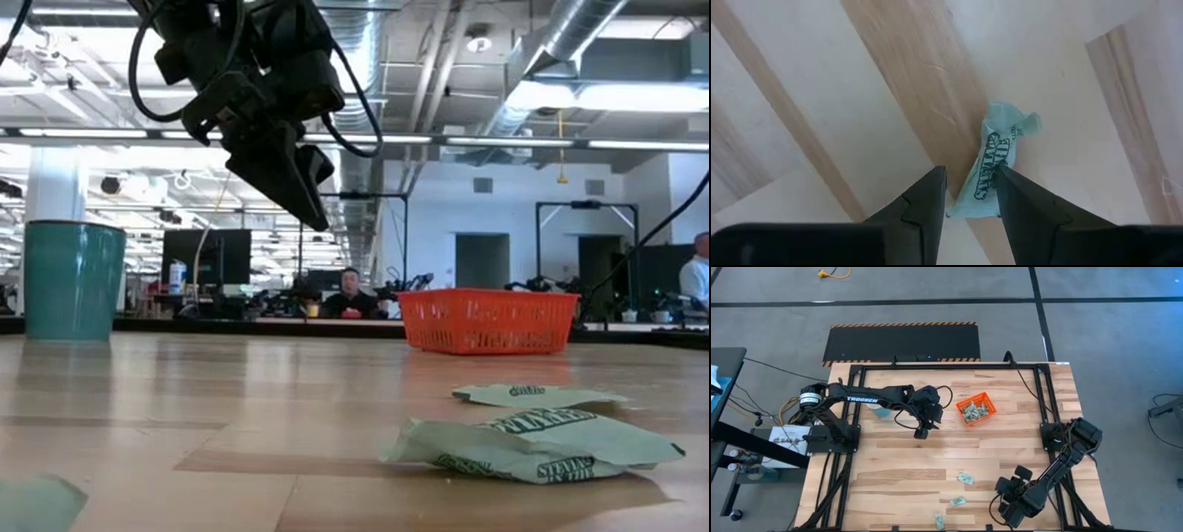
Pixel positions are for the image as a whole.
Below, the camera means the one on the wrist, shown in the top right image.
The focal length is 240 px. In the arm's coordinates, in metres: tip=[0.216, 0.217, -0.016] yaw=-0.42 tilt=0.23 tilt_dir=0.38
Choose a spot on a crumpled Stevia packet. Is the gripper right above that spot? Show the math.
Crumpled Stevia packet: pixel (995, 159)
Where the gripper would land: (970, 174)
Offset right in the picture ≈ 0.010 m
Offset up in the picture ≈ 0.008 m
Picture right, in the arm's axes = (cos(yaw), sin(yaw)) = (cos(-0.42), sin(-0.42)) = (0.913, -0.408)
Picture up, in the arm's axes = (-sin(yaw), cos(yaw)) = (0.408, 0.913)
Move = offset right * picture right + offset up * picture up = 0.010 * (0.913, -0.408) + 0.008 * (0.408, 0.913) = (0.012, 0.003) m
New position = tip + move = (0.216, 0.217) + (0.012, 0.003) = (0.228, 0.220) m
Distance to move = sqrt(0.012^2 + 0.003^2) = 0.012 m
Lined up (within 0.02 m)? 0.012 < 0.02, so yes
